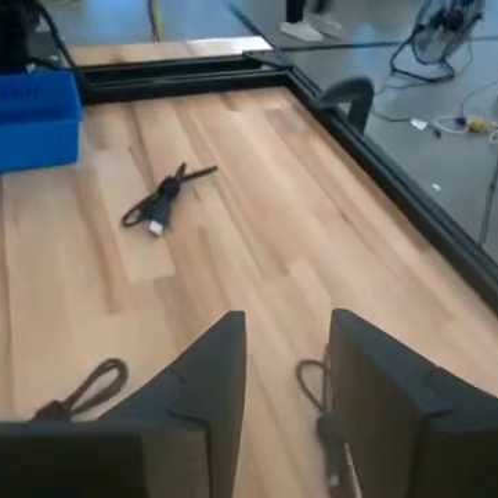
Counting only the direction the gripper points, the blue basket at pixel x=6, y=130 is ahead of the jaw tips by 33.9 cm.
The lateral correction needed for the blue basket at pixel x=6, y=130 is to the left.
